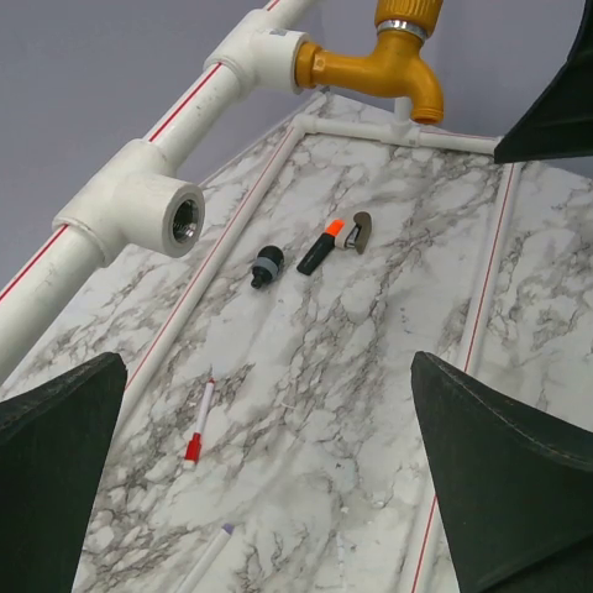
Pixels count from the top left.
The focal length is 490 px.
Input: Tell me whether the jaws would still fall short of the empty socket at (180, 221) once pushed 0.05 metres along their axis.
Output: Yes
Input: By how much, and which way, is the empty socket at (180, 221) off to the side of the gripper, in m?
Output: Left by 0.05 metres
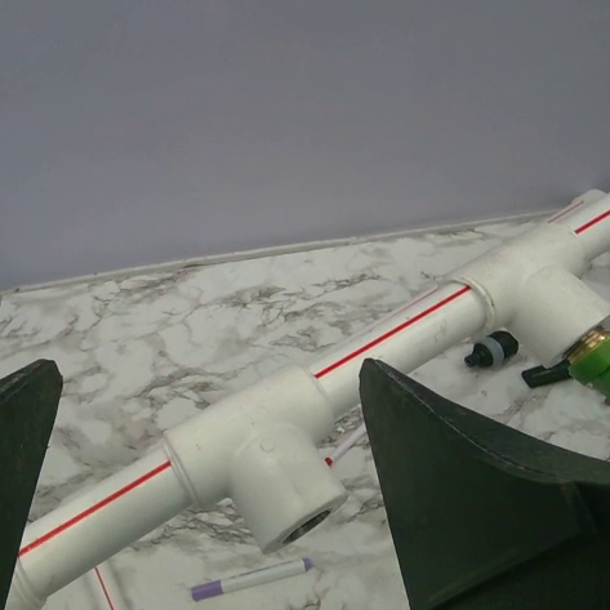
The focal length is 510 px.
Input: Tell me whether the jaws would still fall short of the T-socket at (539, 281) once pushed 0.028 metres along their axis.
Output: Yes
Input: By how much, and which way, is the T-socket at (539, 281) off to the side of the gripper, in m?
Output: Right by 0.14 metres
